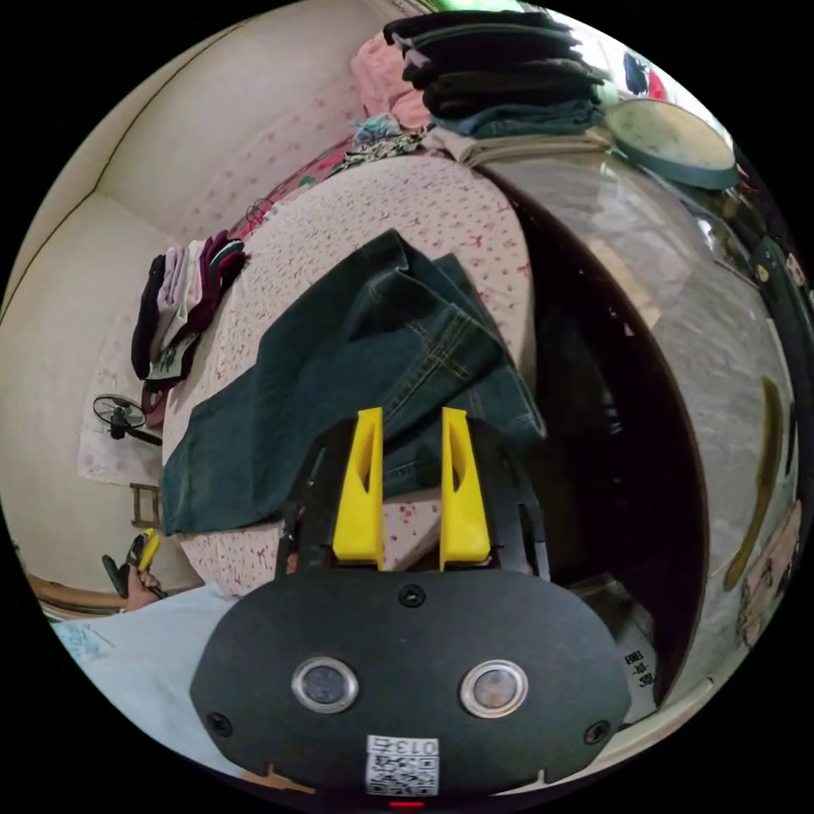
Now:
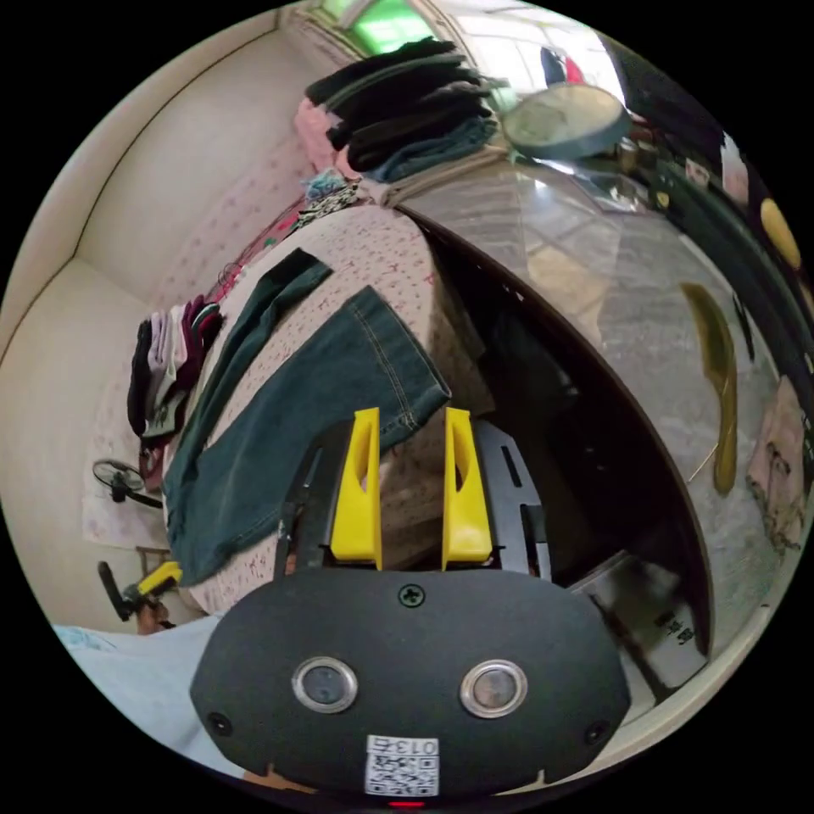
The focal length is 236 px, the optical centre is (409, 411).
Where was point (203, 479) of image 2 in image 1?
[209, 442]
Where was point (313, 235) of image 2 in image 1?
[363, 179]
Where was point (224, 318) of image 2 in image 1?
[247, 257]
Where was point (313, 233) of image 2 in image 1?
[363, 177]
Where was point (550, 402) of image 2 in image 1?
[585, 415]
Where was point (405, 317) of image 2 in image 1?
[493, 312]
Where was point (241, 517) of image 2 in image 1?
[251, 500]
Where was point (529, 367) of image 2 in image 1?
[573, 374]
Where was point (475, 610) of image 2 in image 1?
on the gripper
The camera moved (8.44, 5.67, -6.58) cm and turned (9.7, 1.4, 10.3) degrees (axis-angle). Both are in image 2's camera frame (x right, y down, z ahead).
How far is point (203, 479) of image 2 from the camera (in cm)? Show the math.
In image 1: (209, 442)
Lens distortion: too large to triangulate
Depth ≈ 51.0 cm
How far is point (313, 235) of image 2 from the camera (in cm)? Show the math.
In image 1: (363, 179)
Lens distortion: too large to triangulate
Depth ≈ 74.2 cm
